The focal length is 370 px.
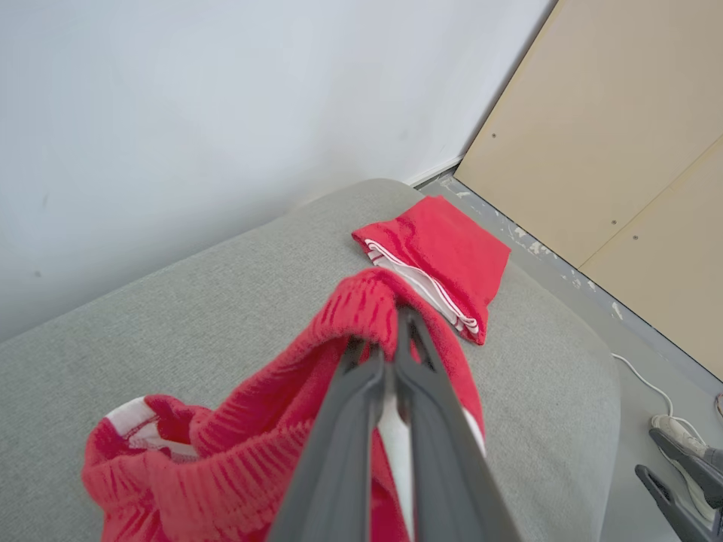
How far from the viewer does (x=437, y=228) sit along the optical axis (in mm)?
522

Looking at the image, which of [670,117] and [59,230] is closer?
[59,230]

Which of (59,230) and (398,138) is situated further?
(398,138)

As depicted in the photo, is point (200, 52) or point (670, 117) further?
point (670, 117)

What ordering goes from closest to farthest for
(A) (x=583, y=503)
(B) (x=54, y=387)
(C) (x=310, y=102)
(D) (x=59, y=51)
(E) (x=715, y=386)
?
(B) (x=54, y=387)
(D) (x=59, y=51)
(A) (x=583, y=503)
(C) (x=310, y=102)
(E) (x=715, y=386)

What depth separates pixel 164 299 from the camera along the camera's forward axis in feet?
1.139

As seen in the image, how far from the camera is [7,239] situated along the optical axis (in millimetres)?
353

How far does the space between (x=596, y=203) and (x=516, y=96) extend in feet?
1.343

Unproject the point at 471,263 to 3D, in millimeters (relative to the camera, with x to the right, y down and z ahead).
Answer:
(154, -11, 512)

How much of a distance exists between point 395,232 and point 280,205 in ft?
0.922

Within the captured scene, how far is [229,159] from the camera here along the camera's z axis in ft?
1.699

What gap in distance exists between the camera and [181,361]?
12.00 inches

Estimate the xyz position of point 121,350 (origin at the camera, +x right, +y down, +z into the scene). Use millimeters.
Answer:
(-193, 64, 299)

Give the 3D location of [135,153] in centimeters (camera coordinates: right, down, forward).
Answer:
(-24.2, -12.6, 40.6)

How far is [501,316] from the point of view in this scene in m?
0.494

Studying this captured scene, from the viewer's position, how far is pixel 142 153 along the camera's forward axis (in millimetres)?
414

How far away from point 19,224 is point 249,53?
29.8 cm

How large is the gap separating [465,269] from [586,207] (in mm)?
860

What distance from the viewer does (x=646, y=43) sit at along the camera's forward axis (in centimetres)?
87.0

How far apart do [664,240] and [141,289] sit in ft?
4.199

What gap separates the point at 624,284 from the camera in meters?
1.137

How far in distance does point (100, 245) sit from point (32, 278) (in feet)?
0.241

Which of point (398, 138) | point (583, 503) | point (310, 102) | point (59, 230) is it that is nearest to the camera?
point (583, 503)
